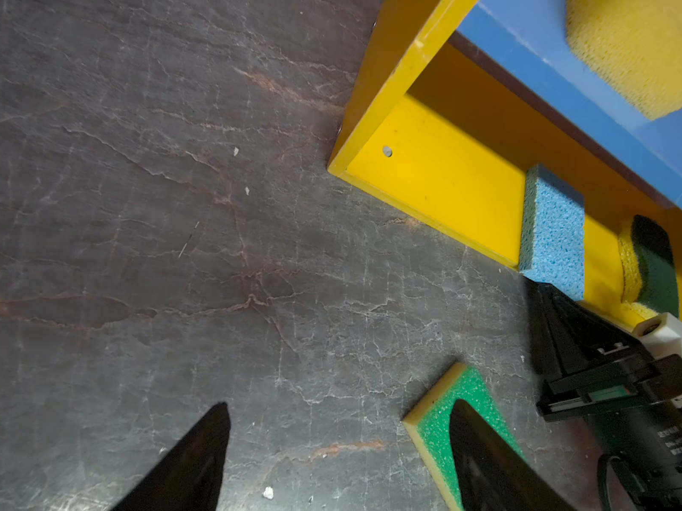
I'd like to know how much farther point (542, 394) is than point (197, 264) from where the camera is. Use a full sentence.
With point (197, 264) set to zero depth, point (542, 394) sits at 9.2 cm.

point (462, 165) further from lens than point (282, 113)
Yes.

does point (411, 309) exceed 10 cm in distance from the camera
Yes.

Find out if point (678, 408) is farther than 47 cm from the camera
No.

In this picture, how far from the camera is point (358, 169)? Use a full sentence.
Measured from the camera, point (358, 169) is 23.4 cm away.

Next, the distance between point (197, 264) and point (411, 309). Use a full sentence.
The estimated distance from point (411, 309) to point (197, 264) is 16.4 cm.

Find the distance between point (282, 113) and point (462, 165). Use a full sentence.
The 3D distance between point (282, 113) and point (462, 165) comes to 17.5 cm.

